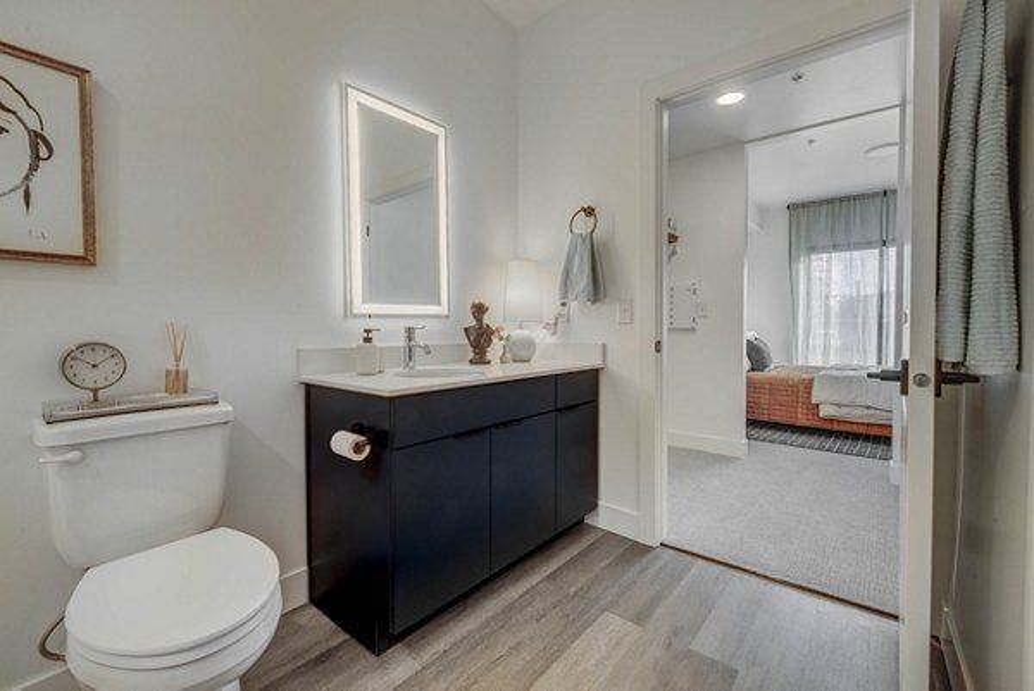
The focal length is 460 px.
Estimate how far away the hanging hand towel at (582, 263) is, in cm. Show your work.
Edge pixels: (582, 232), (582, 302)
Real size ~ 33.8 cm
Size in the image = 302 - 232 = 70 px
Depth = focal length * real size / size in the image = 460 * 33.8 / 70 = 222.1 cm
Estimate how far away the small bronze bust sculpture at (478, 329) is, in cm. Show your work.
Edge pixels: (474, 301), (485, 364)
Real size ~ 30.8 cm
Size in the image = sqrt((485 - 474)**2 + (364 - 301)**2) = 64 px
Depth = focal length * real size / size in the image = 460 * 30.8 / 64 = 221.4 cm
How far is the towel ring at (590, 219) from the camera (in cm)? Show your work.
Edge pixels: (569, 219), (598, 219)
Real size ~ 14.6 cm
Size in the image = 598 - 569 = 29 px
Depth = focal length * real size / size in the image = 460 * 14.6 / 29 = 231.6 cm
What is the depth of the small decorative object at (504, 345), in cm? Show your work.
Edge pixels: (503, 327), (504, 363)
Real size ~ 18.3 cm
Size in the image = sqrt((504 - 503)**2 + (363 - 327)**2) = 36 px
Depth = focal length * real size / size in the image = 460 * 18.3 / 36 = 233.8 cm
